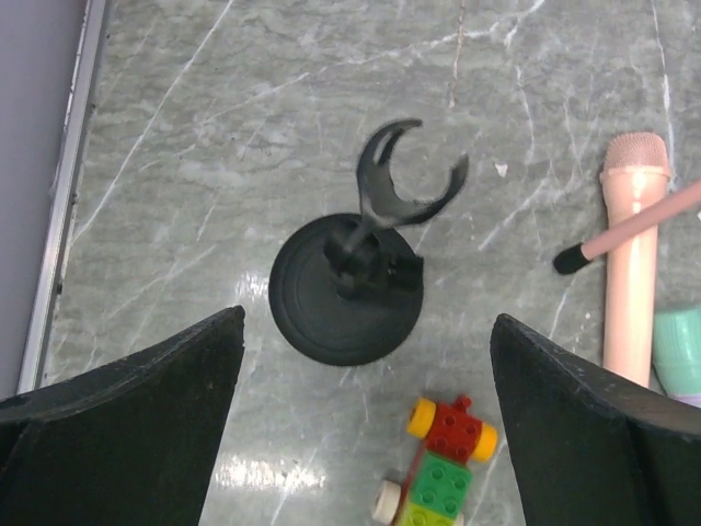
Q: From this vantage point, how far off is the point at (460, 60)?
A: 387 millimeters
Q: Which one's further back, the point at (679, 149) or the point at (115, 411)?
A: The point at (679, 149)
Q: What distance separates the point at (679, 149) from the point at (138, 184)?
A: 443 millimeters
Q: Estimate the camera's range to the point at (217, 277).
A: 367 millimeters
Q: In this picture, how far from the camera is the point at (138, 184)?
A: 375 millimeters
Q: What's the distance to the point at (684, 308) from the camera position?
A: 332 millimeters
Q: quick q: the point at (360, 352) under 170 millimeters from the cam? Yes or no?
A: No
